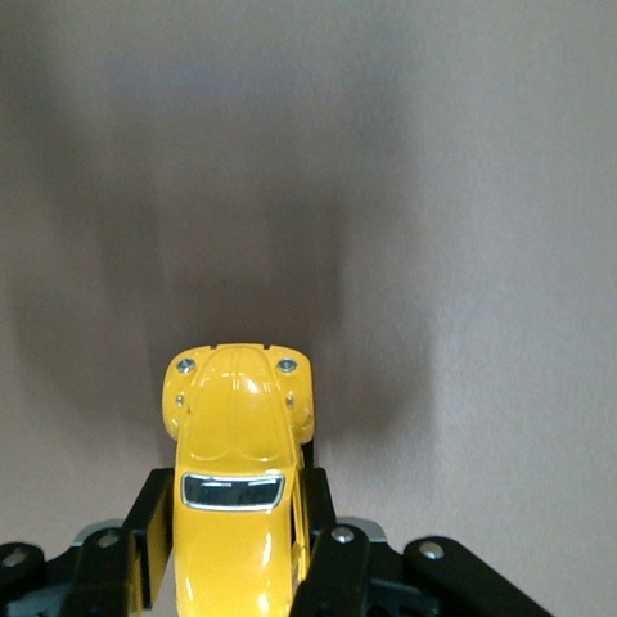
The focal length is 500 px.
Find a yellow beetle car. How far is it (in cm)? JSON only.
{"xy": [238, 401], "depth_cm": 13.5}
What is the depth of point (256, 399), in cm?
13.5
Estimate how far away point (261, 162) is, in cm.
15.4
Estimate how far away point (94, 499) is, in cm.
17.3
